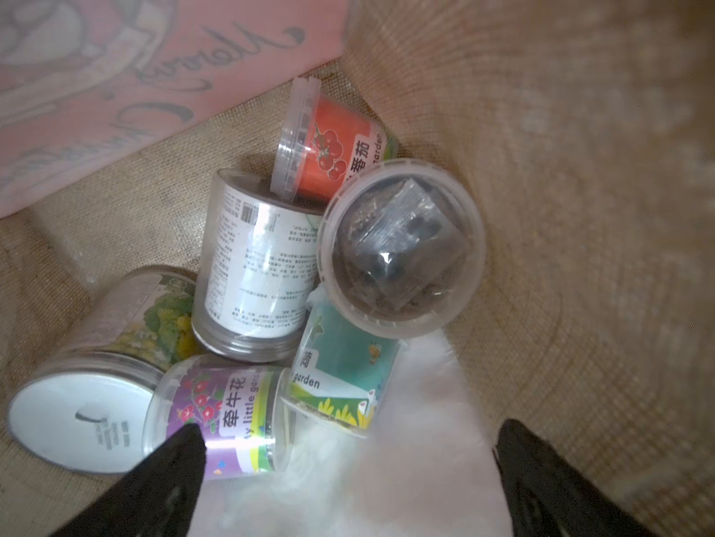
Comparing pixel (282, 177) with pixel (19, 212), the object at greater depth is pixel (19, 212).
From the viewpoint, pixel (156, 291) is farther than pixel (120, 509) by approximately 0.120 metres.
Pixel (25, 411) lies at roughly 0.141 metres from the camera.
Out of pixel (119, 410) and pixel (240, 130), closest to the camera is pixel (119, 410).
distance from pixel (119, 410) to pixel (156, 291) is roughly 0.063 metres
